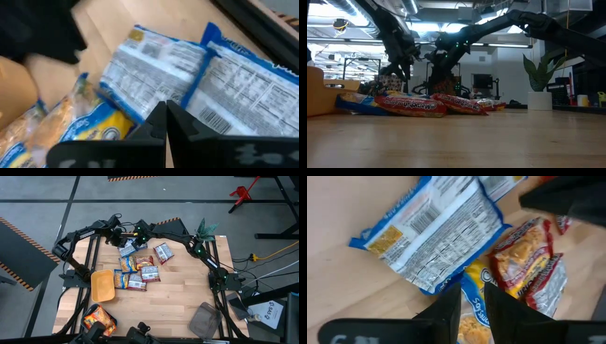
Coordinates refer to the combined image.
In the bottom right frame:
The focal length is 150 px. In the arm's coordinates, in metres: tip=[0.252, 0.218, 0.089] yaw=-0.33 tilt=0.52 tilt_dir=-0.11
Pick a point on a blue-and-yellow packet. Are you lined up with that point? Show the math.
Blue-and-yellow packet: at (471, 316)
Going straight down, the gripper lands at: (435, 265)
Gap right in the picture ≈ 0.043 m
Gap up in the picture ≈ -0.074 m
Picture right, in the arm's axes = (cos(yaw), sin(yaw)) = (cos(-0.33), sin(-0.33)) = (0.946, -0.324)
Picture up, in the arm's axes = (-sin(yaw), cos(yaw)) = (0.324, 0.946)
Move = gap right × picture right + gap up × picture up = 0.043 × (0.946, -0.324) + (-0.074) × (0.324, 0.946) = (0.017, -0.084) m
Target = tip + move = (0.252, 0.218) + (0.017, -0.084) = (0.269, 0.134) m
Length of the move = √(0.017² + (-0.084)²) = 0.086 m
Lined up (within 0.02 m)? 0.086 ≥ 0.02, so no
